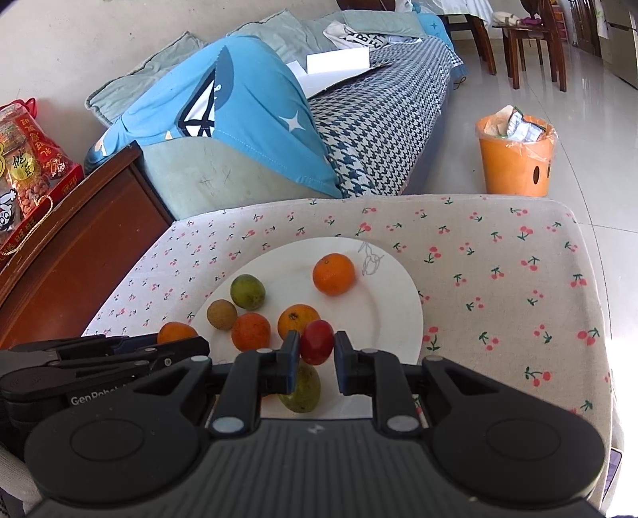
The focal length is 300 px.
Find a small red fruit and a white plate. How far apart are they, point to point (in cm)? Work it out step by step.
Small red fruit: pixel (316, 339), depth ≈ 13.4 cm
White plate: pixel (393, 302), depth ≈ 20.1 cm
Gap in the image plane ≈ 5.4 cm
Depth gap = 20.1 - 13.4 = 6.7 cm
Straight-line distance = sqrt(gap in the image plane^2 + depth gap^2) = sqrt(5.4^2 + 6.7^2) = 8.6 cm
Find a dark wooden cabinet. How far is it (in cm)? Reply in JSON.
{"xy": [80, 247], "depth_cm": 36.1}
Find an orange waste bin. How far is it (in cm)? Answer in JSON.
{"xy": [514, 159], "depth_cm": 47.8}
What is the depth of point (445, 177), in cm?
88.1
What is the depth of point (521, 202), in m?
0.229
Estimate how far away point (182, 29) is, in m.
0.746
